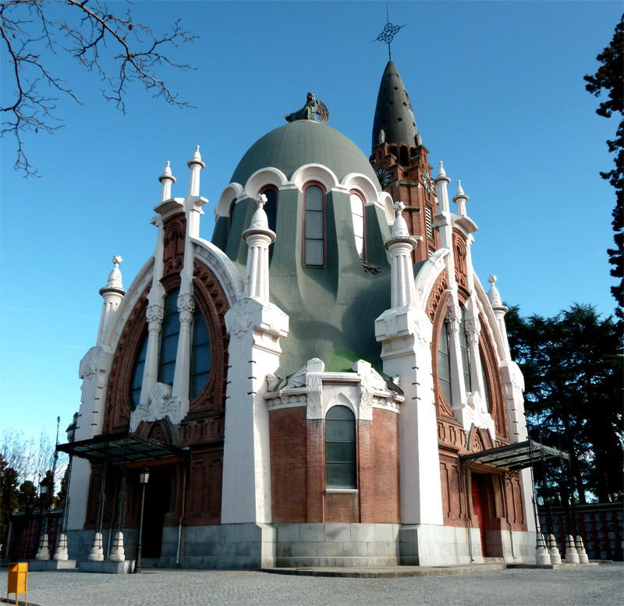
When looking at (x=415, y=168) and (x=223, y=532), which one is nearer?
(x=223, y=532)

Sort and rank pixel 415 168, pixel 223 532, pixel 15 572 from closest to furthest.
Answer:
pixel 15 572, pixel 223 532, pixel 415 168

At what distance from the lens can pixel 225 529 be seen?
20609 millimetres

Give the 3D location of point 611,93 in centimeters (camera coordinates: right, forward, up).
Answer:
(850, 1831, 593)

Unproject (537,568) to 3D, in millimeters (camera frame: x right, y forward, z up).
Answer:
(7425, 21312, -8776)

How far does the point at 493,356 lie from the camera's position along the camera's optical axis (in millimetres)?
29672

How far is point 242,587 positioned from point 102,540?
507 inches

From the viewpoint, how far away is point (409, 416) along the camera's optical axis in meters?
22.1

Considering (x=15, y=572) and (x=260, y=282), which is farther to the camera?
(x=260, y=282)

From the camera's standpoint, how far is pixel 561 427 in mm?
40344

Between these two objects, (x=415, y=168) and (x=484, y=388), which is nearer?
(x=484, y=388)

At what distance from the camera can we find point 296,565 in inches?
768

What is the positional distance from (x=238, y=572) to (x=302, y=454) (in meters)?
4.05

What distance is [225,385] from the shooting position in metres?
22.8

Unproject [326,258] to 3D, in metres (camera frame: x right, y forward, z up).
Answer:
(0.64, 28.53, 1.96)

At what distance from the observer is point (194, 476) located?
2225 cm

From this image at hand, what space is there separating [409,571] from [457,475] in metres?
7.26

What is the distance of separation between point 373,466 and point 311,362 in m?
3.94

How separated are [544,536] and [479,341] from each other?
1110cm

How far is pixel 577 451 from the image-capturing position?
39.8 meters

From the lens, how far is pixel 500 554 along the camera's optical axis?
25188 mm

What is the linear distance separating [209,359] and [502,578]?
12.7m

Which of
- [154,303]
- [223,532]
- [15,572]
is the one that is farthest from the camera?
[154,303]
